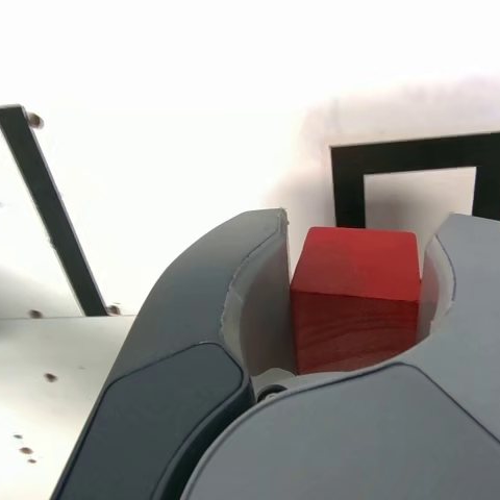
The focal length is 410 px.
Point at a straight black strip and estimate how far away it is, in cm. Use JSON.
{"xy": [11, 119], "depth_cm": 23.3}
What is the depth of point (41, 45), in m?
0.213
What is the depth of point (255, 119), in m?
0.221
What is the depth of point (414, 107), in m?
0.211
